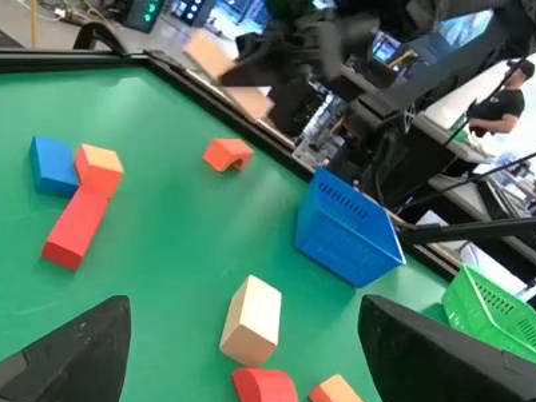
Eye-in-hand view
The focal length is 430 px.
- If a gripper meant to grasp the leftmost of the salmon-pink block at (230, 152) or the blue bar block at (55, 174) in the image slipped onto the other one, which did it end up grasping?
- The salmon-pink block
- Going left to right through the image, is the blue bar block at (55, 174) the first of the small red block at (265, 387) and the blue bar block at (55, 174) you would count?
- Yes
